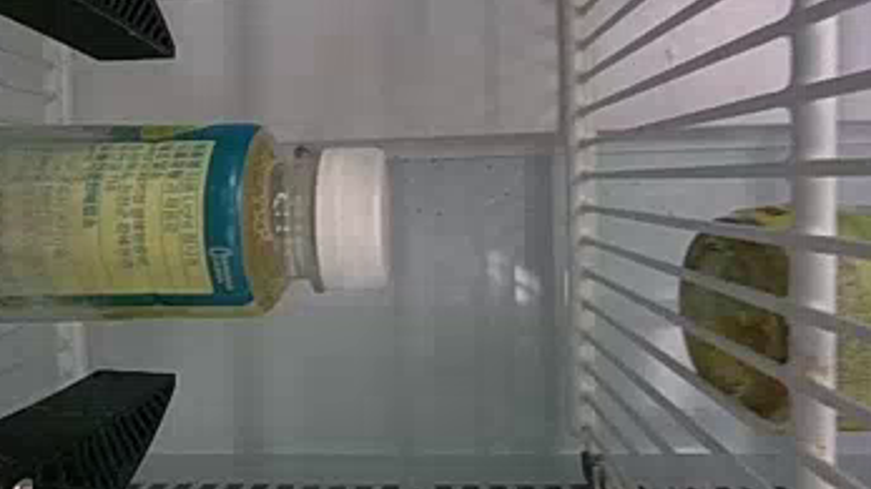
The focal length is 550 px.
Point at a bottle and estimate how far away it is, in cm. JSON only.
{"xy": [96, 221], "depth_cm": 13.0}
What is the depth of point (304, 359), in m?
0.317
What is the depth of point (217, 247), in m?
0.128
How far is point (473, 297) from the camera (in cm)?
31.1
